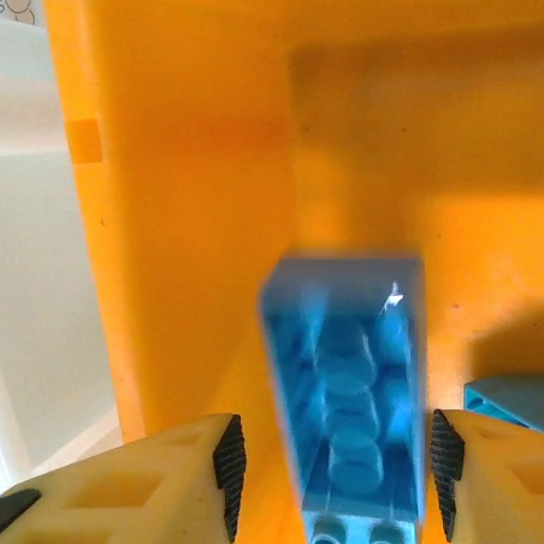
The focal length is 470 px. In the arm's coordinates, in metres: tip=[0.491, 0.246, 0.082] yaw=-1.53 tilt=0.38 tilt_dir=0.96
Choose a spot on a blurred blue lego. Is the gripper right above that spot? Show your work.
Blurred blue lego: pixel (347, 388)
Spot straight below the gripper: (361, 388)
Offset right in the image: about -0.003 m
Offset up in the image: about -0.001 m
Image right, in the arm's axes = (cos(yaw), sin(yaw)) = (cos(-1.53), sin(-1.53)) = (0.041, -0.999)
Image up, in the arm's axes = (-sin(yaw), cos(yaw)) = (0.999, 0.041)
Move = offset right * image right + offset up * image up = -0.003 * (0.041, -0.999) + (-0.001) * (0.999, 0.041) = (-0.001, 0.003) m
Goal = tip + move = (0.491, 0.246) + (-0.001, 0.003) = (0.490, 0.249) m
Distance to move = sqrt((-0.001)^2 + 0.003^2) = 0.003 m
Lined up (within 0.02 m)? 0.003 < 0.02, so yes
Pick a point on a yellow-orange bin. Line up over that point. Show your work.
Yellow-orange bin: pixel (184, 207)
Spot straight below the gripper: (361, 388)
Offset right in the image: about -0.031 m
Offset up in the image: about 0.044 m
Image right, in the arm's axes = (cos(yaw), sin(yaw)) = (cos(-1.53), sin(-1.53)) = (0.041, -0.999)
Image up, in the arm's axes = (-sin(yaw), cos(yaw)) = (0.999, 0.041)
Move = offset right * image right + offset up * image up = -0.031 * (0.041, -0.999) + 0.044 * (0.999, 0.041) = (0.043, 0.033) m
Goal = tip + move = (0.491, 0.246) + (0.043, 0.033) = (0.534, 0.279) m
Distance to move = sqrt(0.043^2 + 0.033^2) = 0.054 m
Lined up before the move (within 0.02 m)? 0.054 >= 0.02, so no
